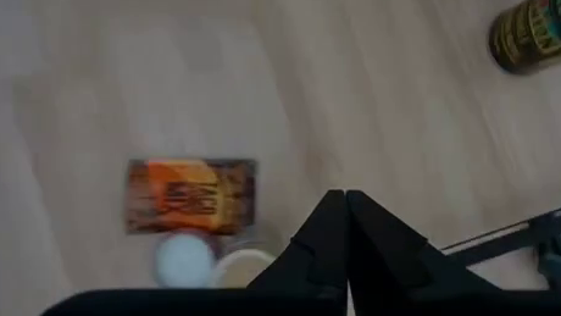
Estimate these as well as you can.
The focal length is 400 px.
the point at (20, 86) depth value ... 409mm
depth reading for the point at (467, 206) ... 263mm
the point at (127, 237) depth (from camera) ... 410mm
